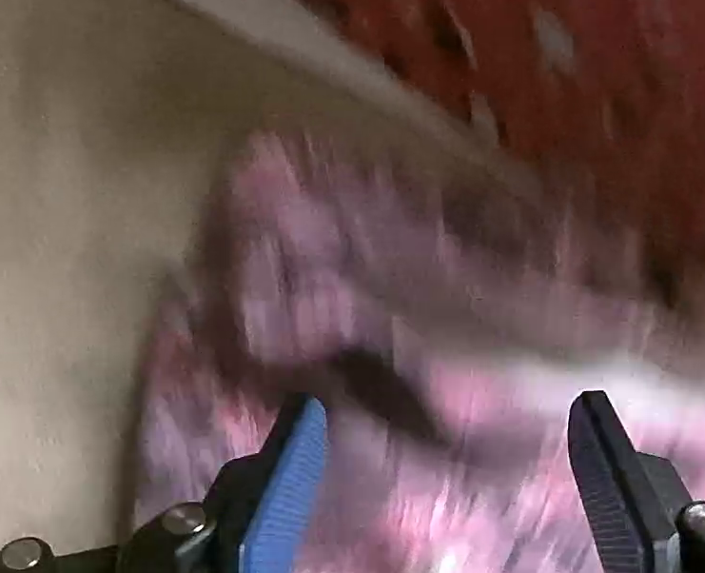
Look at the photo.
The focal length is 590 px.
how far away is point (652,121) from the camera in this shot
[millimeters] 318
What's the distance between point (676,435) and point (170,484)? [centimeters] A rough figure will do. 27
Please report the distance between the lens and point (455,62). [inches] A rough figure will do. 12
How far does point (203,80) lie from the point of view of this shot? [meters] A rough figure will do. 0.20
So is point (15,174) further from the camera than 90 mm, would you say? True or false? True.
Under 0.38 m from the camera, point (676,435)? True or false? True.
